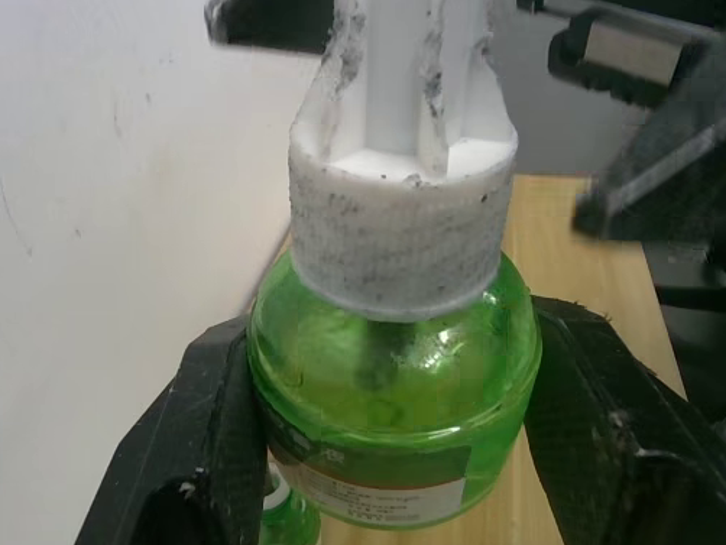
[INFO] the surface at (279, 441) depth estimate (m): 0.08
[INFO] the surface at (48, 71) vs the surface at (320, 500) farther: surface at (48, 71)
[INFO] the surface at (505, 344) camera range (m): 0.07
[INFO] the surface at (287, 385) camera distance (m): 0.07
